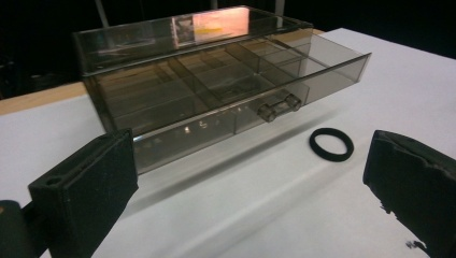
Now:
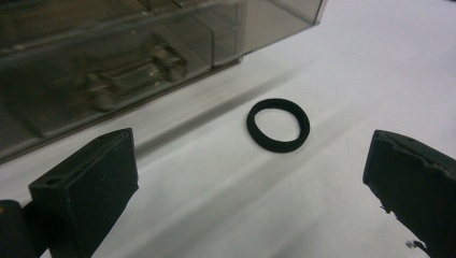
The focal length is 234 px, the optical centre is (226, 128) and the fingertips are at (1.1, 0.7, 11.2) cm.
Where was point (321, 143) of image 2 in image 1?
[362, 157]
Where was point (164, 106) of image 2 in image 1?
[250, 131]
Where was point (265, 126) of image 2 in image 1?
[323, 145]
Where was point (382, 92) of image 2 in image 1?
[404, 126]
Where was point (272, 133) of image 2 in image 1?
[329, 149]
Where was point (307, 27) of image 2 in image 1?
[352, 83]
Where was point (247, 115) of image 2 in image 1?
[309, 138]
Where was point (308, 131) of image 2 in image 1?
[352, 149]
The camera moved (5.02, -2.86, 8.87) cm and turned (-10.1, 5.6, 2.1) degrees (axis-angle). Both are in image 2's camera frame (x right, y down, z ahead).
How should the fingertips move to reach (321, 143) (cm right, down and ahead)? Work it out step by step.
Same point in image 1: (362, 157)
Lens distortion: small
With the camera's turn undone = (362, 157) rotated by (10.1, -5.6, -2.1) degrees = (333, 111)
Shift in y = 111 - 143 = -32 px
Pixels from centre = 111 - 128 = -17 px
Depth = (focal length * move down - pixels from centre * move ahead) / shift = (234 * (-2.86) - (-17) * 8.87) / (-32) = (-669.24 - (-150.79)) / (-32) = -518.45 / (-32) = 16.2 cm
Right of the camera = (x - centre x) * depth / focal length = (321 - 226) * 16.2 / 234 = 6.6 cm
Down from the camera = (y - centre y) * depth / focal length = (143 - 128) * 16.2 / 234 = 1.0 cm
From the fingertips = (right, down, depth) - fingertips = (6.6, 1.0, 16.2) - (1.1, 0.7, 11.2) = (5.5, 0.3, 5.0) cm
Between the fingers? no
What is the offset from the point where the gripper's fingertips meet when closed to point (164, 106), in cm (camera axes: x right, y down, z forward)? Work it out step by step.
Same point in image 1: (250, 131)
Lens distortion: small
With the camera's turn undone = (250, 131) rotated by (10.1, -5.6, -2.1) degrees = (226, 89)
Shift in x = 226 - 164 = 62 px
Pixels from centre = 226 - 226 = 0 px
Depth = (focal length * move right - pixels from centre * move ahead) / shift = (234 * 5.02 - 0 * 8.87) / 62 = (1174.68 - 0) / 62 = 1174.68 / 62 = 18.9 cm
Right of the camera = (x - centre x) * depth / focal length = (164 - 226) * 18.9 / 234 = -5.0 cm
Down from the camera = (y - centre y) * depth / focal length = (106 - 128) * 18.9 / 234 = -1.8 cm
From the fingertips = (right, down, depth) - fingertips = (-5.0, -1.8, 18.9) - (1.1, 0.7, 11.2) = (-6.1, -2.5, 7.7) cm
Between the fingers? no
